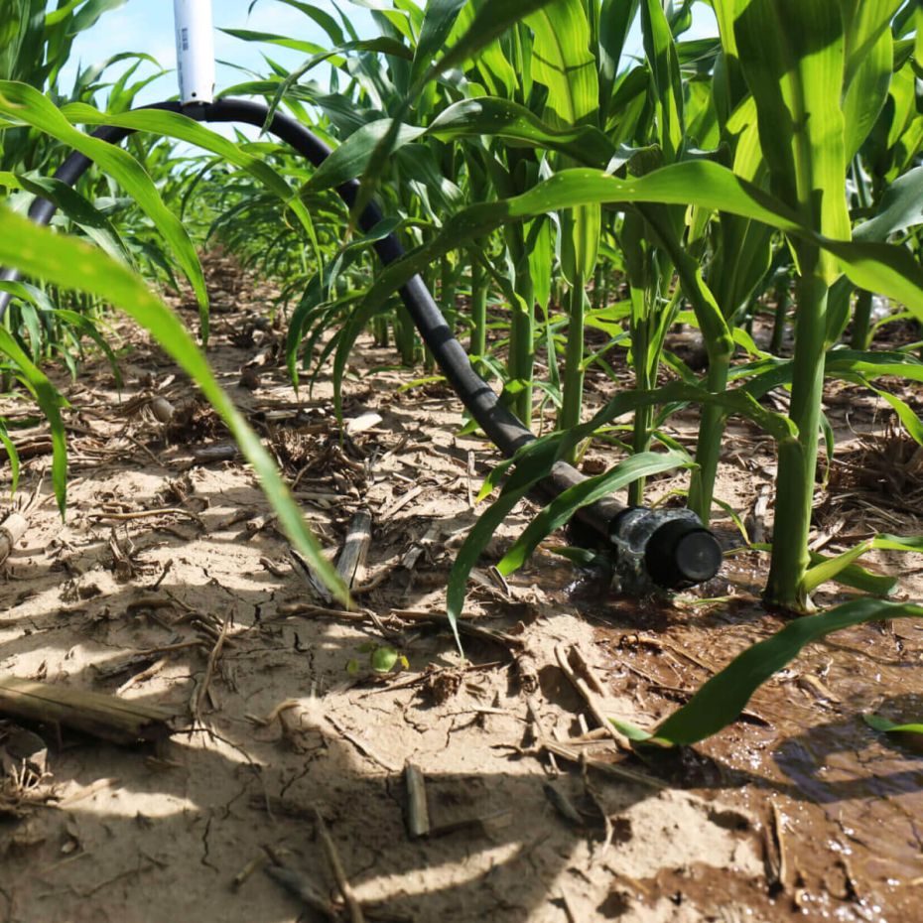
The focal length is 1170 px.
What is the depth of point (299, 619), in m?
1.537
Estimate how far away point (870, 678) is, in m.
1.394
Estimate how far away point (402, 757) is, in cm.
127.1
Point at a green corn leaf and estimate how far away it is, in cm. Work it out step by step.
Location: (464, 126)
Edge pixels: (333, 150), (604, 135)
Apparent span = √((604 − 333)² + (150 − 135)²) = 271 px
True span ≈ 32.0 cm
Distance = focal length × true span ÷ apparent span = 1170 × 32.0 ÷ 271 = 138.2 cm
